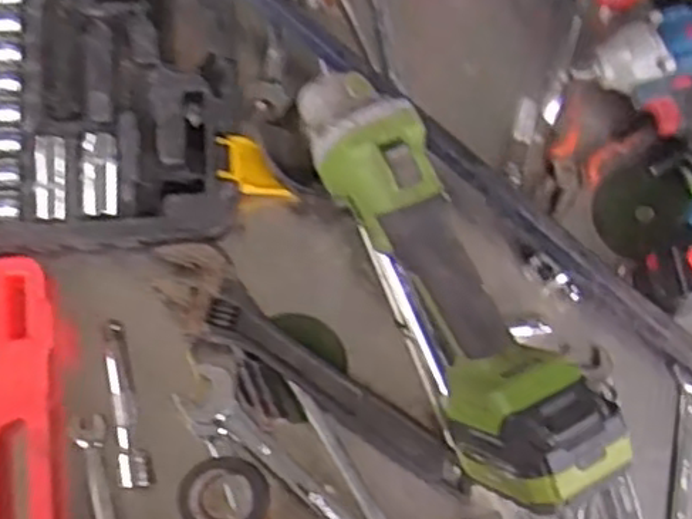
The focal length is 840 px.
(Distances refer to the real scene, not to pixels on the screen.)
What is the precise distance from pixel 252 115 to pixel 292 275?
0.413ft

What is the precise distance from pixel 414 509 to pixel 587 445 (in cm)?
15.6

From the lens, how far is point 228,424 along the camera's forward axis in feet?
2.003

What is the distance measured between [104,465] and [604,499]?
35.9cm

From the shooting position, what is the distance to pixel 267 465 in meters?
0.601

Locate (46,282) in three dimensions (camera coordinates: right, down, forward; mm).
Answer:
(-216, 18, 615)

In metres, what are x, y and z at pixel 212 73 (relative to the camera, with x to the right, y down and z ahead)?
(-0.097, -0.134, 0.631)

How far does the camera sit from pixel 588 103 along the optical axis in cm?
65.7

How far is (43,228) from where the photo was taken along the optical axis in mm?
602

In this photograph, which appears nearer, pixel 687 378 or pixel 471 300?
pixel 471 300

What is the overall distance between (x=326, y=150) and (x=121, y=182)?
15.3 centimetres

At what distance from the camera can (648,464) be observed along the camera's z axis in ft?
1.995

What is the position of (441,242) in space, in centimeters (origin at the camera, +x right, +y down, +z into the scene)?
(6.3, -1.0, 55.2)

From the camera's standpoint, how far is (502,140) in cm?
65.4

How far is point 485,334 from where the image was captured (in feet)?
1.781

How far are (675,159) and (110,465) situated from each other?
1.579ft

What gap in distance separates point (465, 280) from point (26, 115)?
0.332 meters

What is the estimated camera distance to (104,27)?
630mm

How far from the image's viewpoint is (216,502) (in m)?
0.588

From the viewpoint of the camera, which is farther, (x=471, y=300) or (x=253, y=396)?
(x=253, y=396)
